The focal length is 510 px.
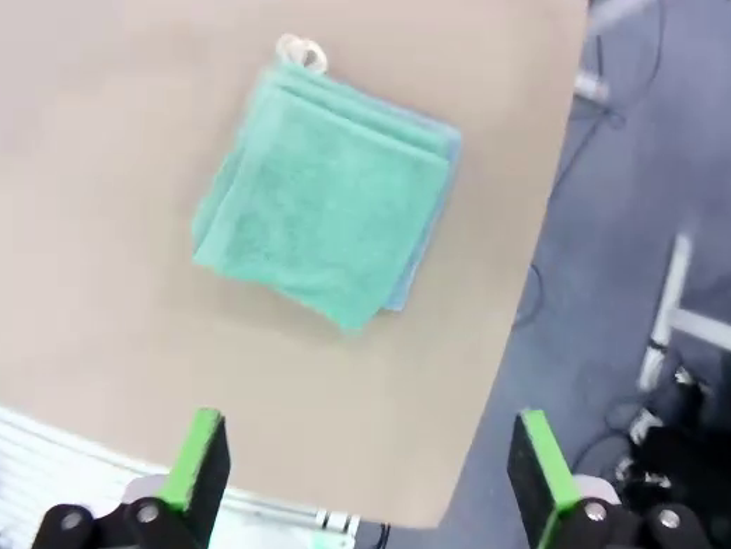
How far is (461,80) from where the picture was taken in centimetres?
44.7

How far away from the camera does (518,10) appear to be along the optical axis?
0.44 m

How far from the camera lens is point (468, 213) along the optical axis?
0.47 m

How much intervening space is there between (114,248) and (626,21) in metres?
1.58

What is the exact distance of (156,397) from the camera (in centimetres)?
46.8

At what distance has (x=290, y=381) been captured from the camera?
1.558ft

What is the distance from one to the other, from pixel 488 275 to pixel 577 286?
1.07m

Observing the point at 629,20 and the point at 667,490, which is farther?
the point at 629,20

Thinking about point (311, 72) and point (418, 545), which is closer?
point (311, 72)

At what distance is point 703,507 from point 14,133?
1585 millimetres

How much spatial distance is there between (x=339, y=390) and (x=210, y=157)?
0.25 meters

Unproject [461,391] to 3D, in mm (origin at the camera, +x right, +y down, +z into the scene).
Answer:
(95, 116, 490)

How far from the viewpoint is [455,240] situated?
0.47 m

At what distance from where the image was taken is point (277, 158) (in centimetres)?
41.4

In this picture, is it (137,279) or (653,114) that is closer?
(137,279)

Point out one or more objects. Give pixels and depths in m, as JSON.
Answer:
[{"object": "light blue-grey towel", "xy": [411, 272], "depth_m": 0.449}]

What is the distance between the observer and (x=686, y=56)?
1.34 m

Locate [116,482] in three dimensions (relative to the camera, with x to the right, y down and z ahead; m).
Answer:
(-0.354, 0.294, 0.619)
